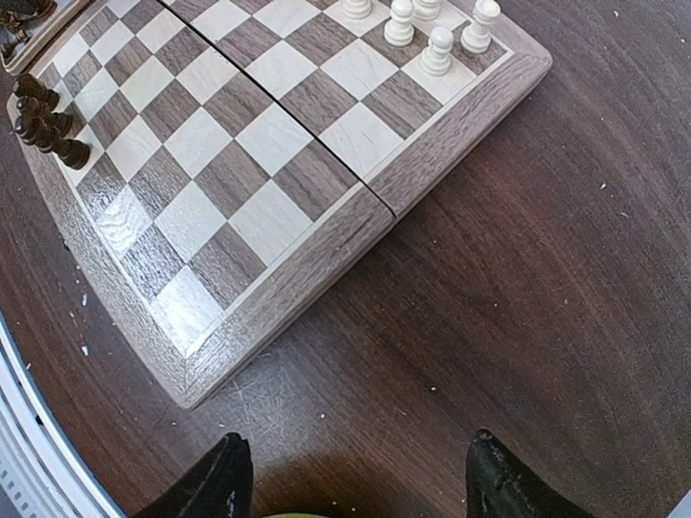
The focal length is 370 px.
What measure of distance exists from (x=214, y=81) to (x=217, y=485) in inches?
7.41

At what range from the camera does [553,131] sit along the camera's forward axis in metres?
0.193

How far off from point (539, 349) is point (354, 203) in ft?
0.422

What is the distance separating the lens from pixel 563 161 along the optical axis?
0.627ft

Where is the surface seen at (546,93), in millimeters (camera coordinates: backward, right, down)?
(-196, 126, -105)

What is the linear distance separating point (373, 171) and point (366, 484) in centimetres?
16.6

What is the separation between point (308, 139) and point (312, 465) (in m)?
0.172

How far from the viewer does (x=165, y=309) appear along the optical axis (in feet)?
0.541

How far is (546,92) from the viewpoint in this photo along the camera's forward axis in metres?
0.196

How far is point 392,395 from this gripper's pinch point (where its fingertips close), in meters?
0.094

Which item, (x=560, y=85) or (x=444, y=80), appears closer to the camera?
(x=444, y=80)

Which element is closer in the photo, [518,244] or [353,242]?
[353,242]

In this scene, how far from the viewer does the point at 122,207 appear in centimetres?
17.1

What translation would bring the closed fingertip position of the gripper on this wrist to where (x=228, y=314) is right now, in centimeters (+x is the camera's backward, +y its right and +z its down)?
(-7.1, -5.9, -2.8)

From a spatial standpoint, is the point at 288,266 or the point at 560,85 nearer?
the point at 288,266

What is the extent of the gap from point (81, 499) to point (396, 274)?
0.280 metres

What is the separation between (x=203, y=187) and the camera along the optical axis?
17.0 centimetres

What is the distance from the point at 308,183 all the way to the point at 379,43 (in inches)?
3.50

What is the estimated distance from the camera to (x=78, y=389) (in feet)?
0.613

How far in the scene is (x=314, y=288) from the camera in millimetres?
163

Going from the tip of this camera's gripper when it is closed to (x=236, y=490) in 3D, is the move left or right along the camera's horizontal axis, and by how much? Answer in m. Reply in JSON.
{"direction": "left", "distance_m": 0.031}

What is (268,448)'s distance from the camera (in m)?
0.181

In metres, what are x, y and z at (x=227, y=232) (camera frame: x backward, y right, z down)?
(-0.167, -0.059, -0.011)

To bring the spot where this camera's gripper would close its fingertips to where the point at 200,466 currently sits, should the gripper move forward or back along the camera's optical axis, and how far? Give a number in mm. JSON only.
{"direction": "back", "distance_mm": 21}

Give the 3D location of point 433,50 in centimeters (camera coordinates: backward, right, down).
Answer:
(-15.6, 4.0, -10.0)
